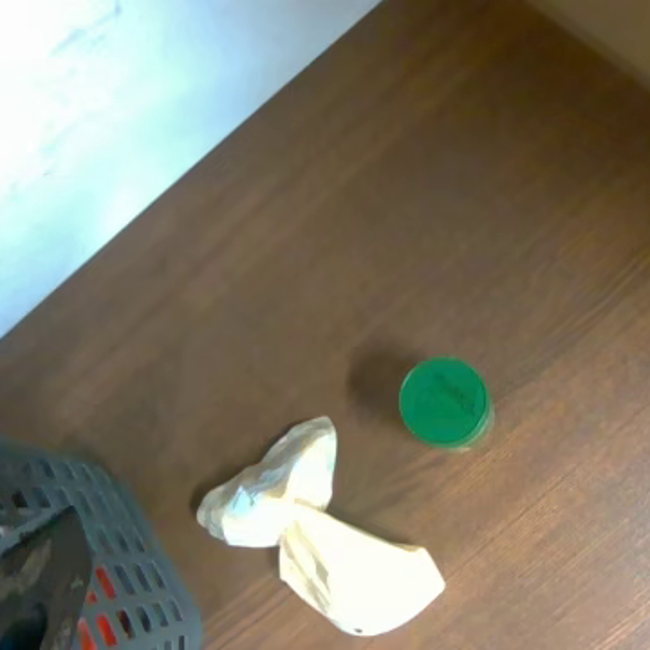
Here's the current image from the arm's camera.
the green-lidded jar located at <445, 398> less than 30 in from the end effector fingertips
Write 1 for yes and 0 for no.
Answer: 1
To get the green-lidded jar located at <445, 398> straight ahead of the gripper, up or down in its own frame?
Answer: down
